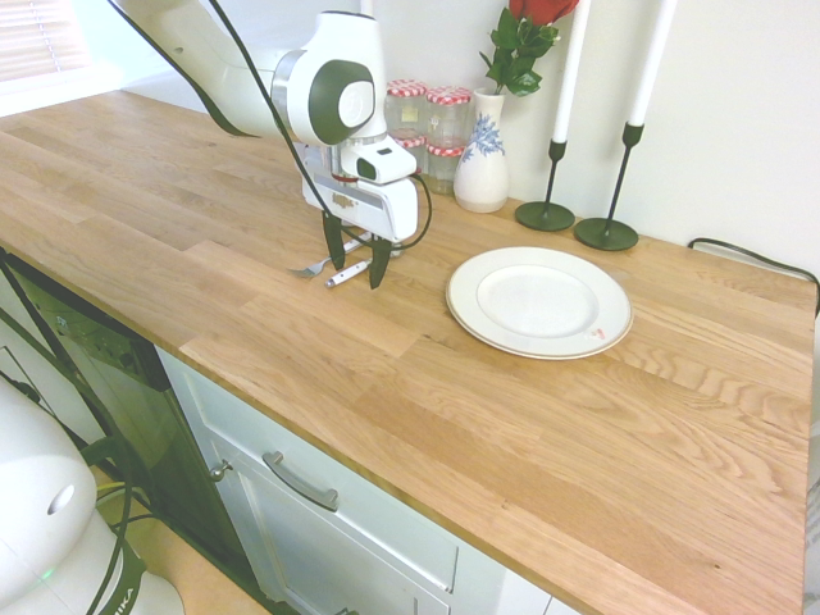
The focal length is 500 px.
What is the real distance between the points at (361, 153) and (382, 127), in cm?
4.4
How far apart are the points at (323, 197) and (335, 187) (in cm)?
3.2
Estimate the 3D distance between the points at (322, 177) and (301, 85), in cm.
21.0
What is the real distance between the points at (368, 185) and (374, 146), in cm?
4.7
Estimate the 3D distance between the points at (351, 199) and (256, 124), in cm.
16.6
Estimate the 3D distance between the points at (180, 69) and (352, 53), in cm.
17.4
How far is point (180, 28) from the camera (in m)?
0.447
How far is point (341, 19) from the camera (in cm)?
53.7
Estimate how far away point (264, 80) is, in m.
0.510
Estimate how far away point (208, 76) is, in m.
0.507
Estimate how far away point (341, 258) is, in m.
0.780
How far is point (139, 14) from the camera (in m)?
0.397
